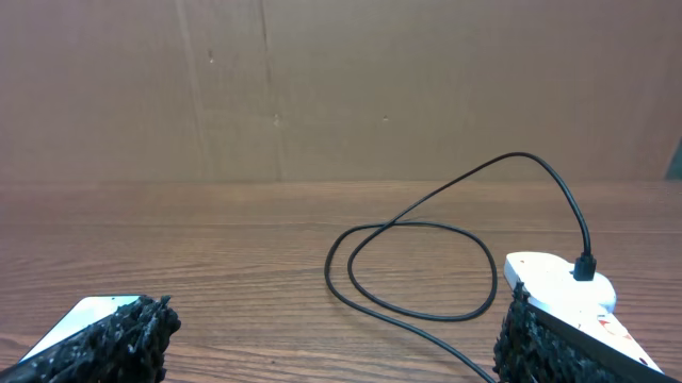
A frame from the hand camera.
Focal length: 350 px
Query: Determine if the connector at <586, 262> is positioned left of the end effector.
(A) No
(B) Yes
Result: (A) No
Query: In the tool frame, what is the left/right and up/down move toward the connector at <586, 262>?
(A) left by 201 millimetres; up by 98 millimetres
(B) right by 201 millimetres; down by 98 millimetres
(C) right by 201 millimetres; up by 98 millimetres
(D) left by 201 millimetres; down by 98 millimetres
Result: (B) right by 201 millimetres; down by 98 millimetres
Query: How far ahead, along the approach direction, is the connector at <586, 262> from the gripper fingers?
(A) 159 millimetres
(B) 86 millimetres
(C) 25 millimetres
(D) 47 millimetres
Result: (A) 159 millimetres
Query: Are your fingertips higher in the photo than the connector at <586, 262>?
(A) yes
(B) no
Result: (B) no
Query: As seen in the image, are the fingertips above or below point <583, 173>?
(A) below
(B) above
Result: (A) below
